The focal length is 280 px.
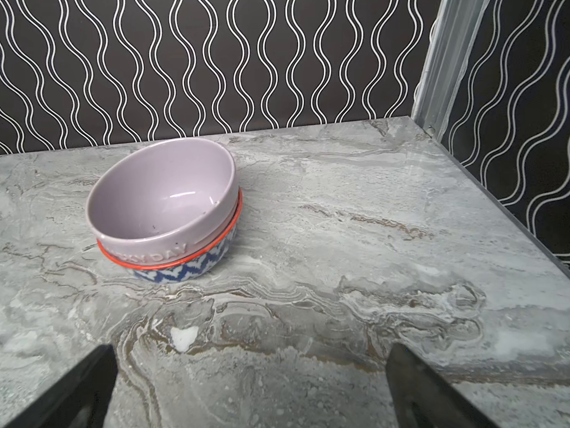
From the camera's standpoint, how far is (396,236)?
271 millimetres

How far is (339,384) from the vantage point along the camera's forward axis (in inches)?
7.22

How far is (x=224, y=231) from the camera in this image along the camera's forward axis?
19.5cm

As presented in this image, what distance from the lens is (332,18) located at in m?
0.39

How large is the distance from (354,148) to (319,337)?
0.25m

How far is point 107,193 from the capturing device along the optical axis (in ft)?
0.67

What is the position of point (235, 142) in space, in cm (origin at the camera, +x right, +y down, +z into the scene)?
(-7.8, -10.2, 40.9)

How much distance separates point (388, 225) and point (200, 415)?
0.706ft

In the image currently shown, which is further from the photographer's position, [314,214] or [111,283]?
[314,214]

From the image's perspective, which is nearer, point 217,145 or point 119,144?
point 217,145

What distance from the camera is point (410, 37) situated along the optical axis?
1.373 feet

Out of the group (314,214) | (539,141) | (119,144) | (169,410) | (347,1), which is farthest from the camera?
(119,144)

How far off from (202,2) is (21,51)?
28.8cm

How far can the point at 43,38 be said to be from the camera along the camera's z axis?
35.6 centimetres

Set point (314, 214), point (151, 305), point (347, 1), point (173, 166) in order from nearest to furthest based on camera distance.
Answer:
point (151, 305), point (173, 166), point (314, 214), point (347, 1)

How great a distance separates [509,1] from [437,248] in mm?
293

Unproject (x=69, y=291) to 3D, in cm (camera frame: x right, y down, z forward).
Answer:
(-19.2, 6.5, 22.5)

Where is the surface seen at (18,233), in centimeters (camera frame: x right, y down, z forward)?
(-30.1, 2.1, 27.6)

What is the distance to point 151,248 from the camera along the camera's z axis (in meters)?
0.16

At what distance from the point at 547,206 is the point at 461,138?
15.2 cm

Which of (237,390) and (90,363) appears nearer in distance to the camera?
(90,363)

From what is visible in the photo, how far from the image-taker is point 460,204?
0.30 m

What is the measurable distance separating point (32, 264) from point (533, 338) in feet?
1.36
